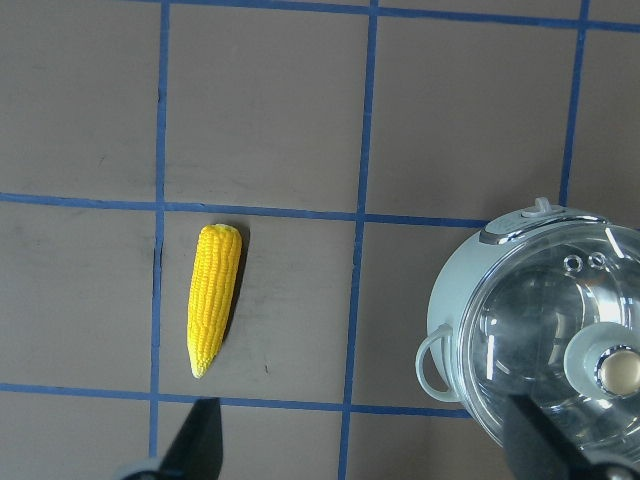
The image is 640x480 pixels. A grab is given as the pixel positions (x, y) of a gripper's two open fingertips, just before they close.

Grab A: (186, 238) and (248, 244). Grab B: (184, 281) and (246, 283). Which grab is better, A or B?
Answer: B

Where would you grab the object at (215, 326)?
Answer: [[184, 295], [240, 306]]

